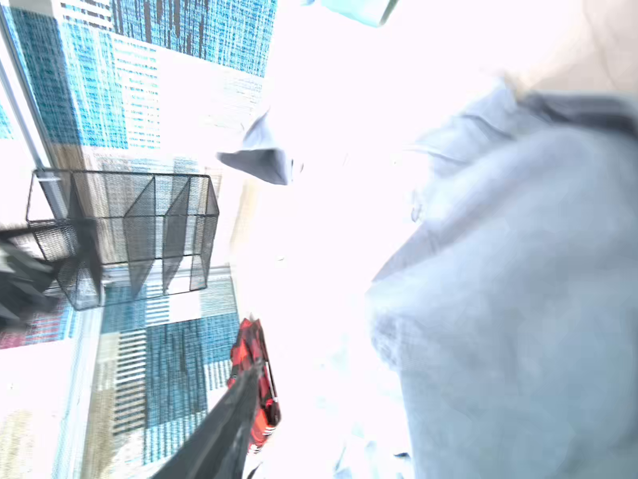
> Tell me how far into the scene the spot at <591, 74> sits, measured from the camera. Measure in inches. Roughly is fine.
5 inches
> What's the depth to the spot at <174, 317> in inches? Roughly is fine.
34 inches
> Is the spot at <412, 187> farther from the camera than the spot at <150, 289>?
No
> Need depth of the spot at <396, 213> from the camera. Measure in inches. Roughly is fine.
9 inches
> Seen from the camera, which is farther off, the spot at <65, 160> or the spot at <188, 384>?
The spot at <188, 384>
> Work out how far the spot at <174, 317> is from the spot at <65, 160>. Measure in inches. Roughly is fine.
19 inches
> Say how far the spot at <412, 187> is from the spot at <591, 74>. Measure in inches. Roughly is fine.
5 inches
